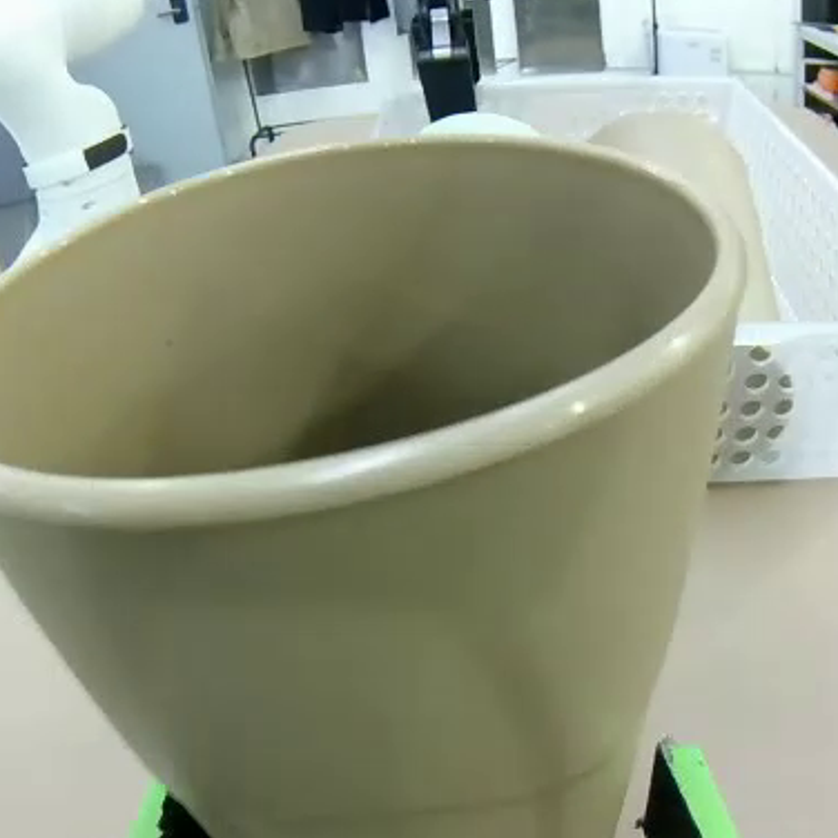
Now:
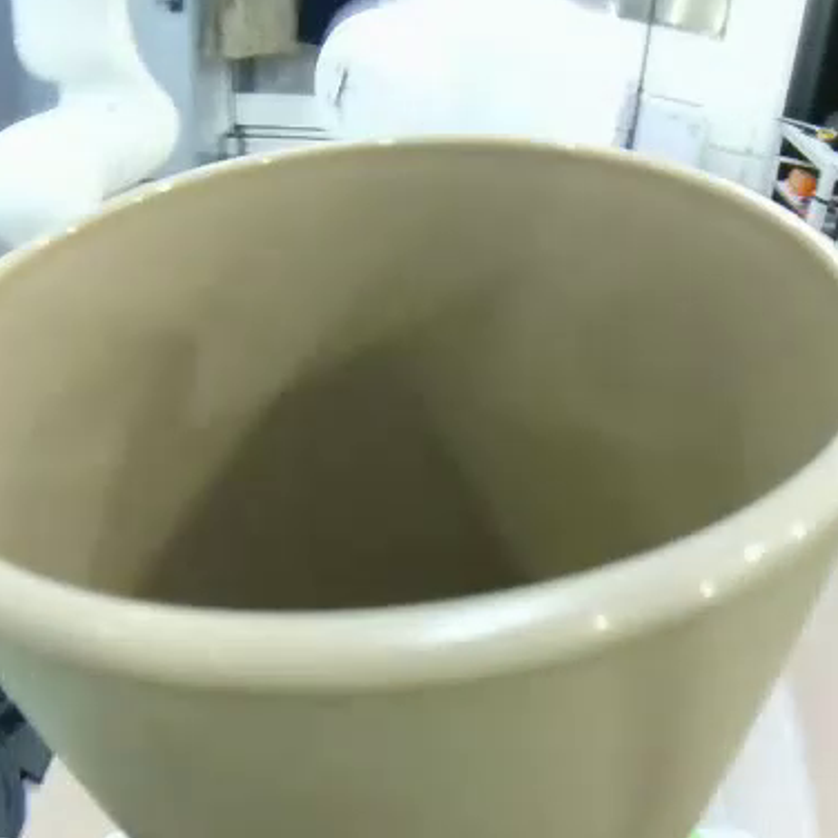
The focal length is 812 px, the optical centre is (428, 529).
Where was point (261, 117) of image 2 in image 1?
[288, 114]
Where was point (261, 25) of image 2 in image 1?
[268, 23]
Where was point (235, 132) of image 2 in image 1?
[264, 133]
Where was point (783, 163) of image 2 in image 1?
[809, 65]
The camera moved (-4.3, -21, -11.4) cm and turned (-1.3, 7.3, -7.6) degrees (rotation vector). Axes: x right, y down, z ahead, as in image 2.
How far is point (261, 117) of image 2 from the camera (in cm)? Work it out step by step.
In image 1: (288, 114)
Lens distortion: too large to triangulate
Depth by eye ≈ 360.3 cm
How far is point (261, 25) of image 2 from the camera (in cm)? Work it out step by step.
In image 1: (268, 23)
Lens distortion: too large to triangulate
Depth by eye ≈ 309.9 cm
